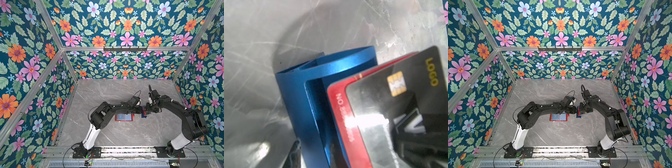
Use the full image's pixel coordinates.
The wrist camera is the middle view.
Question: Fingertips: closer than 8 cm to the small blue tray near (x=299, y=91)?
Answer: Yes

